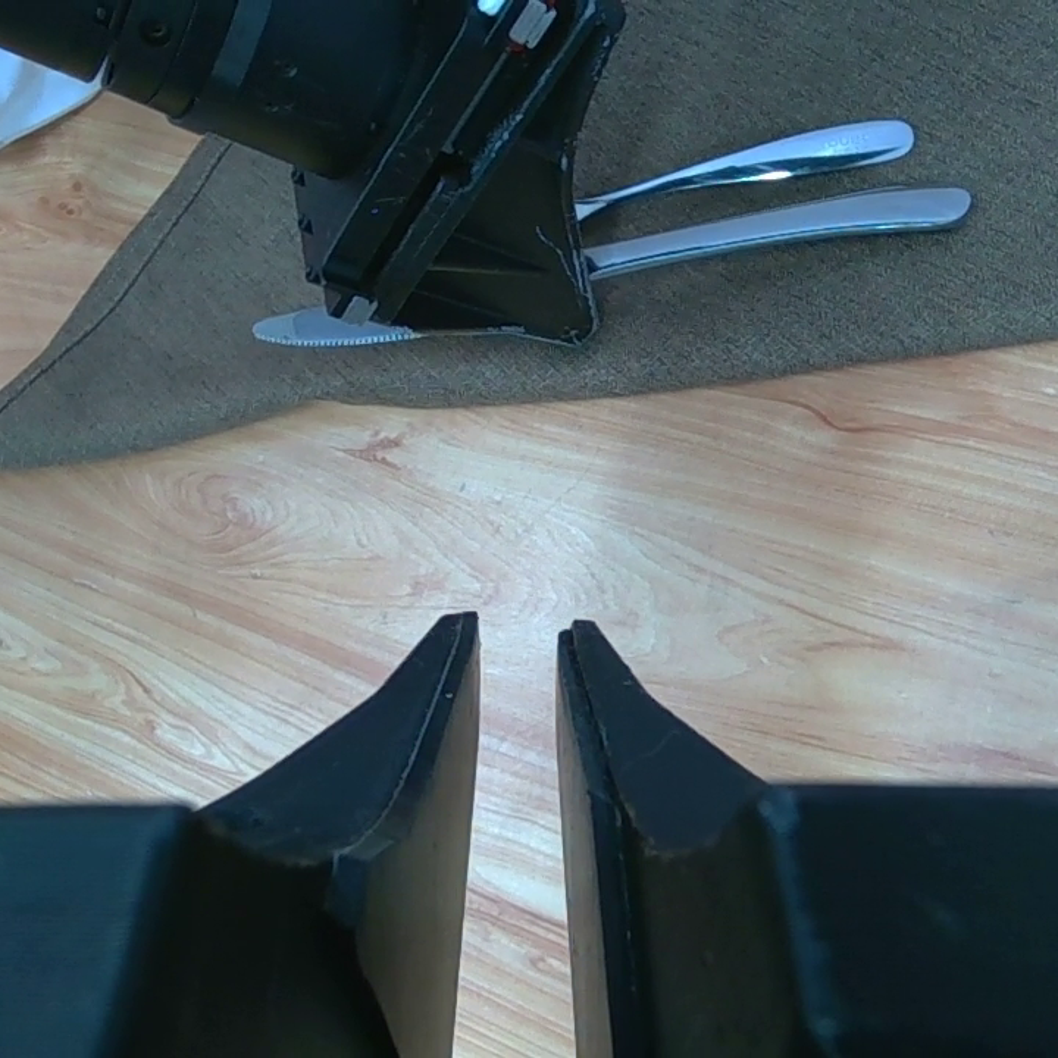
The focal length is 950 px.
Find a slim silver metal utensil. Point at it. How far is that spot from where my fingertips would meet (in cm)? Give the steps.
Where the fingertips would meet: pixel (513, 635), depth ≈ 14.9 cm
Slim silver metal utensil: pixel (858, 144), depth ≈ 29.0 cm
Ahead = object depth − fingertip depth = 29.0 − 14.9 = 14.1 cm
Right of the fingertips ≈ 10.6 cm
Down from the fingertips ≈ -13.5 cm
Straight-line distance = √(ahead² + right² + down²) = √(14.1² + 10.6² + (-13.5)²) = 22.2 cm
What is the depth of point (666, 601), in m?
0.307
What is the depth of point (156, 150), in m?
0.396
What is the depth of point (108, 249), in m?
0.402
